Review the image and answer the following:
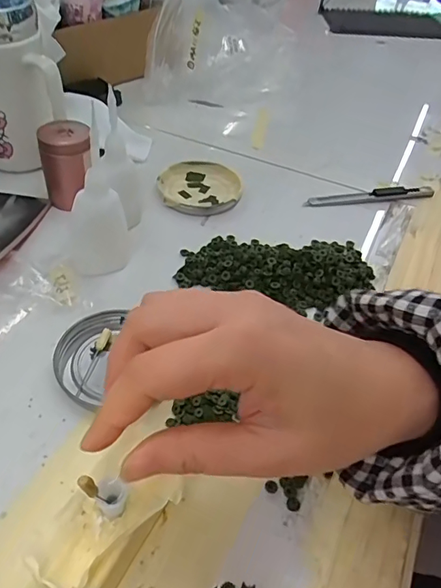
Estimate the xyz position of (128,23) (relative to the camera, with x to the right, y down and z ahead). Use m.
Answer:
(-0.126, -0.368, 0.662)

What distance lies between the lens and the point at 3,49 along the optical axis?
38.6cm

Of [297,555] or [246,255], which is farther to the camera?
[246,255]

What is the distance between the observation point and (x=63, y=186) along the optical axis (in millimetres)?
410

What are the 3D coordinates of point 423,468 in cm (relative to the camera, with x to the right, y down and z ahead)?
(8.2, 7.1, 19.7)

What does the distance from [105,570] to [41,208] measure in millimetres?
312

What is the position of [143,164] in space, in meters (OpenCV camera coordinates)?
(-0.080, -0.132, 0.492)

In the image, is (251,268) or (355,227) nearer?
(251,268)

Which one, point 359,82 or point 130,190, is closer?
point 130,190

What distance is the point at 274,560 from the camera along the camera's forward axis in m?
0.238

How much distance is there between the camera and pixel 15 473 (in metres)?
0.255

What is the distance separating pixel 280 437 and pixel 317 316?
0.636 feet

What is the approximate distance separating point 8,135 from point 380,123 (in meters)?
0.917

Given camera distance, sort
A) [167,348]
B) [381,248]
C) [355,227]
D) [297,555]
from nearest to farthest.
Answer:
[167,348] → [297,555] → [381,248] → [355,227]

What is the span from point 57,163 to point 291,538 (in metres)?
0.332

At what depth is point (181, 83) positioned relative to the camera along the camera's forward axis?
0.602 meters

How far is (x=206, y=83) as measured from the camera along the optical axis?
2.021 ft

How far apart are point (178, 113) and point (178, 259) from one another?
28.8 centimetres

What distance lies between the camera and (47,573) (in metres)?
0.193

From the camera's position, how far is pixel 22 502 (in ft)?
0.799

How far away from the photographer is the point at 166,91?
596 mm

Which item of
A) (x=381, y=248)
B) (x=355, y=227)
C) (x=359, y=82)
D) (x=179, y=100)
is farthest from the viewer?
(x=359, y=82)

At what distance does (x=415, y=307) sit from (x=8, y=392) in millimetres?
237
